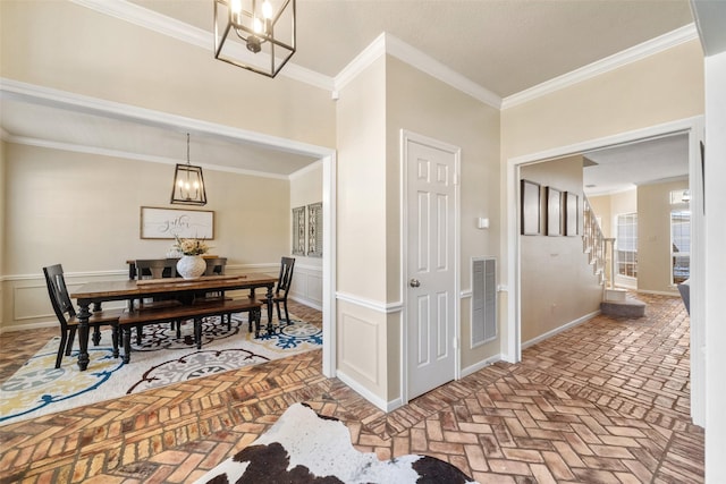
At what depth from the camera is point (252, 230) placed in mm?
6398

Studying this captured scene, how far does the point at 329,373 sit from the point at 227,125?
8.00 feet

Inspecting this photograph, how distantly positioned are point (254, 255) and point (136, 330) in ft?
8.76

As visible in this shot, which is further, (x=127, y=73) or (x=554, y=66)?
(x=554, y=66)

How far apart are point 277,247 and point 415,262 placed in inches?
191

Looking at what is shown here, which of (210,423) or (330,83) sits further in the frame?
(330,83)

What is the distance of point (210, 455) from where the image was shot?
6.13 ft

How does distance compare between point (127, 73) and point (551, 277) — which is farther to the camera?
point (551, 277)

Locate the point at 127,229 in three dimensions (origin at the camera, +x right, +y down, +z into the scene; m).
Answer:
(-4.12, -0.22, 5.11)

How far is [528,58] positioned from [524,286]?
2.50 m

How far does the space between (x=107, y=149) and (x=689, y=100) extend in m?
7.25

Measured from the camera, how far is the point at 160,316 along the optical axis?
334 centimetres

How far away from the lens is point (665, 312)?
17.9 ft

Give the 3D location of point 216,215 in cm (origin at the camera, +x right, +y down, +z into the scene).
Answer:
(-299, -53, 593)

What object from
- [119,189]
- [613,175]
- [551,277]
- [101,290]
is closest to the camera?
[101,290]

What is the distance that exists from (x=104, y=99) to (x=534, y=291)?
15.4ft

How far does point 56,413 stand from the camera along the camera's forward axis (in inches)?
90.4

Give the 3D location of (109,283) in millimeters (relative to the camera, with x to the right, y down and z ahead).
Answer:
(-3270, 541, 3766)

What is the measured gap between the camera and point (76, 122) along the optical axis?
12.5ft

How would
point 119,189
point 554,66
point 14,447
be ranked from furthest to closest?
1. point 119,189
2. point 554,66
3. point 14,447

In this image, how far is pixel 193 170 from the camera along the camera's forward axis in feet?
12.8

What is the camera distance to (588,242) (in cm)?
516

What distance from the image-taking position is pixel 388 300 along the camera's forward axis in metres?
2.35
